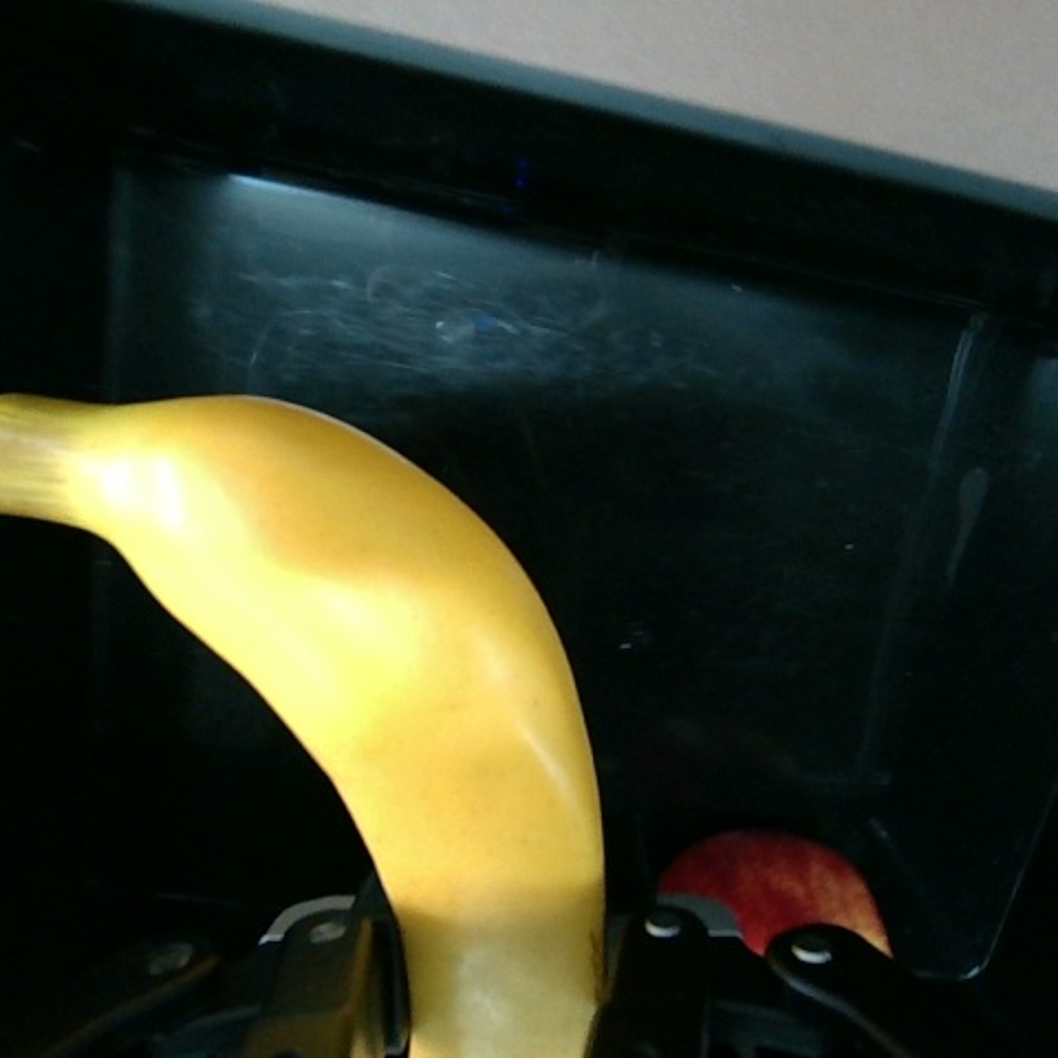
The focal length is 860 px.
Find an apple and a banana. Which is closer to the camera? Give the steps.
Apple: at (779, 880), depth ≈ 24.3 cm
Banana: at (314, 556), depth ≈ 10.8 cm
Comparison: 10.8 < 24.3
Closer: banana
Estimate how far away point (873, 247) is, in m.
0.195
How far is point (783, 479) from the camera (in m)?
0.240
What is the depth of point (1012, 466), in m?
0.243
